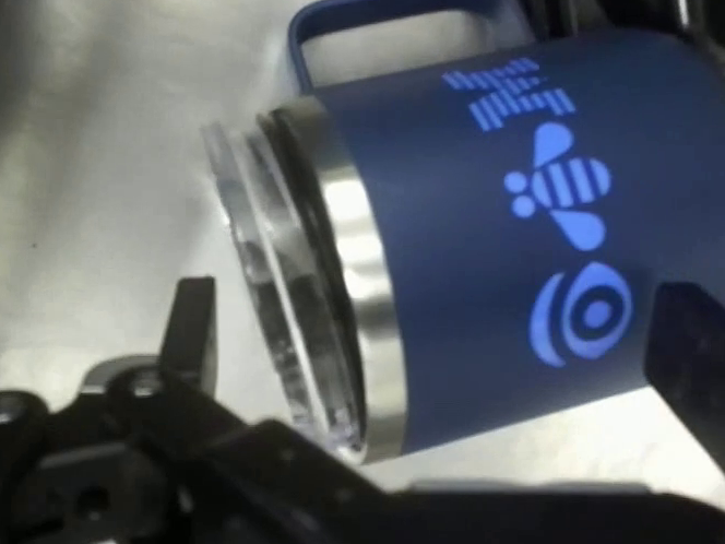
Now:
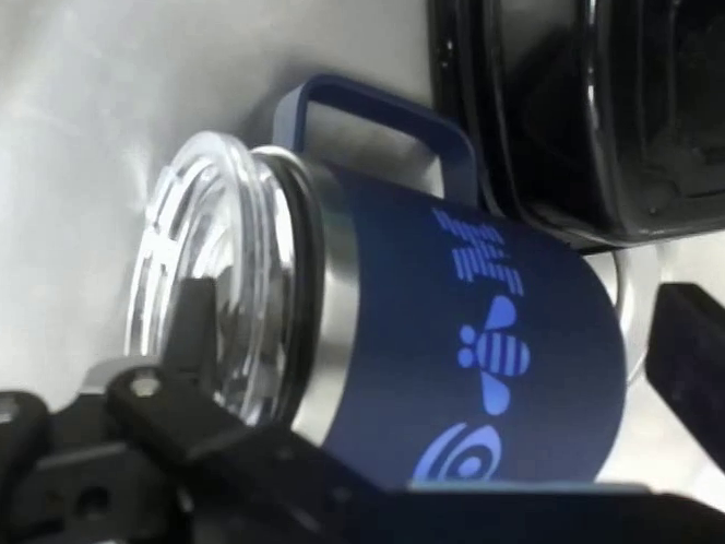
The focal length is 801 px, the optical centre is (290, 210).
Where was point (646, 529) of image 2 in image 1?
on the gripper
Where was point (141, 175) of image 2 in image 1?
hidden
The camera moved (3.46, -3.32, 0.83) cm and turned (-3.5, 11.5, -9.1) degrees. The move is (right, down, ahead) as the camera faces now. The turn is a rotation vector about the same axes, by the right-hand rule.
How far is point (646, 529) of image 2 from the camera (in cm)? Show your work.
In image 1: it moves with the camera, so can't triangulate
Depth by eye ≈ 9.0 cm
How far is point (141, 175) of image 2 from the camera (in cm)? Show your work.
In image 1: hidden, so can't triangulate
Depth by eye ≈ 22.8 cm
